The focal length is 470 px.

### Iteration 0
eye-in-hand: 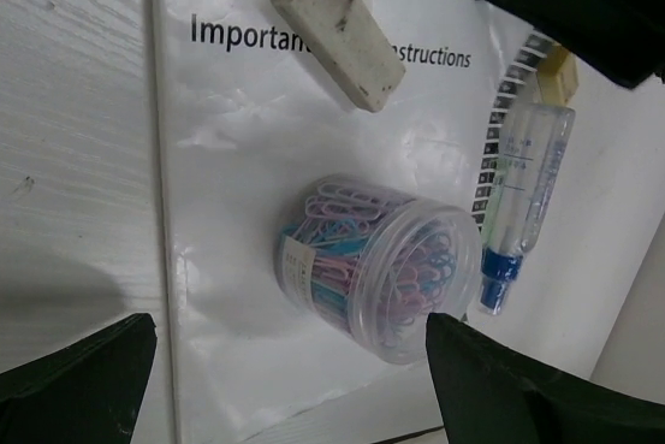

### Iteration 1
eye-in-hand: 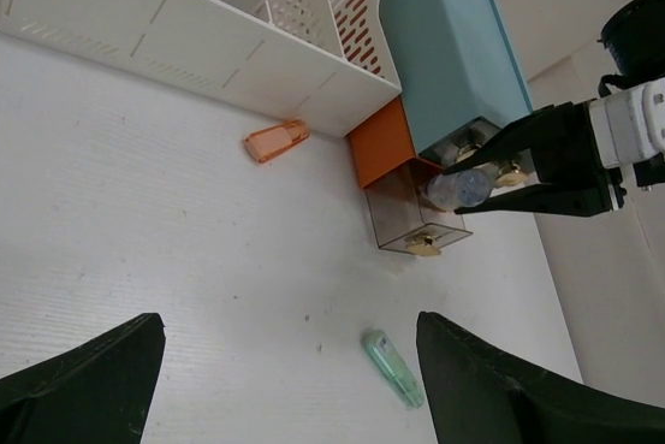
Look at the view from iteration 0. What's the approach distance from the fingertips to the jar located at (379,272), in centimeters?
1.5 centimeters
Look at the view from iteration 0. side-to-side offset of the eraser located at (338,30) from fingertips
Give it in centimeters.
1.7 centimeters to the right
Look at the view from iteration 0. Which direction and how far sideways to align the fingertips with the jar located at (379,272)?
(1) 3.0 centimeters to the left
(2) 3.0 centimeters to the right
(2) 3.0 centimeters to the right
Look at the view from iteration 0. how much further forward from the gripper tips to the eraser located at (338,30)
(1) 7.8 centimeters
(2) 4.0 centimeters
(1) 7.8 centimeters
